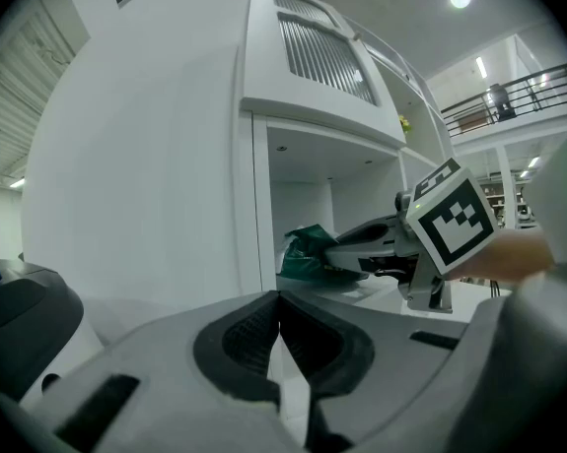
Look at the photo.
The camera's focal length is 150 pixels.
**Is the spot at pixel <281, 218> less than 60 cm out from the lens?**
yes

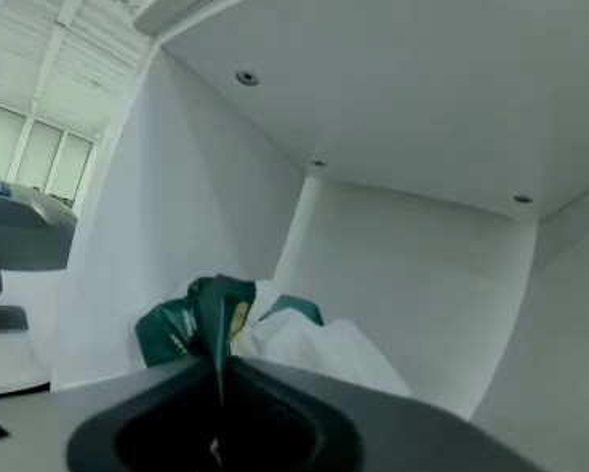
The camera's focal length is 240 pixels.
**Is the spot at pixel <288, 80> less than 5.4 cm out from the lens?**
no

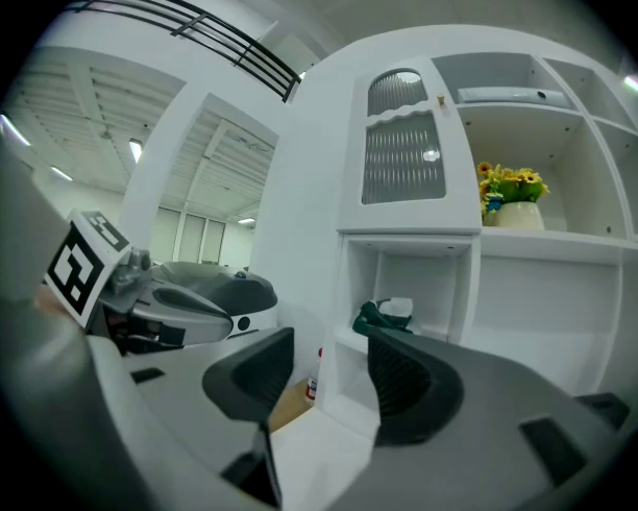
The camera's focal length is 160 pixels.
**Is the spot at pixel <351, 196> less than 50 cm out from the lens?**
yes

